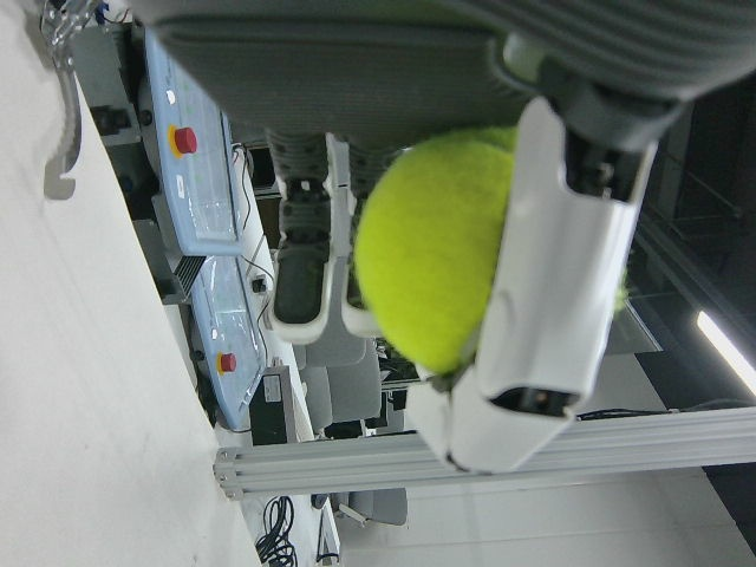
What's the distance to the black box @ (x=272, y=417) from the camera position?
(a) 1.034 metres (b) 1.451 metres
a
